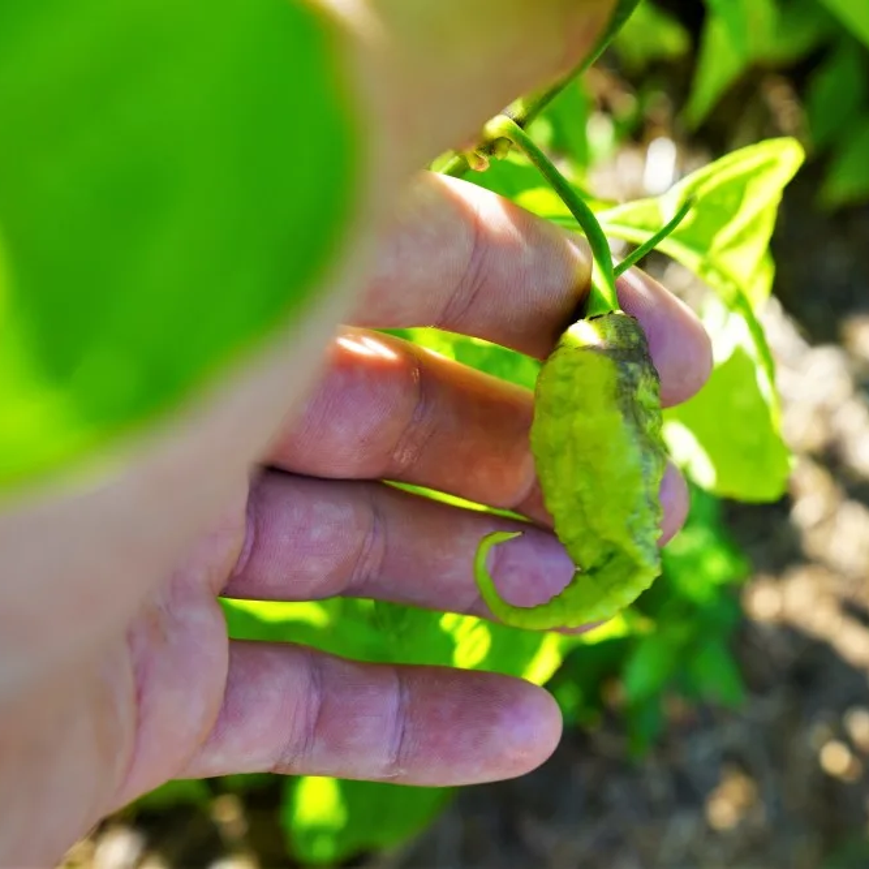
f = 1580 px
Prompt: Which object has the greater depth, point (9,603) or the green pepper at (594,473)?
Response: I'd go with the green pepper at (594,473).

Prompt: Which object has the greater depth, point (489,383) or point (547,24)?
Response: I'd go with point (489,383).

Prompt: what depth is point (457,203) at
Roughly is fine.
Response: Depth: 0.27 meters.

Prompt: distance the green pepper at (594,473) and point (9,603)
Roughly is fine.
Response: Approximately 0.09 meters.

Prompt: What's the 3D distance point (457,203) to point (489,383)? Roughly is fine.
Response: ~0.04 meters

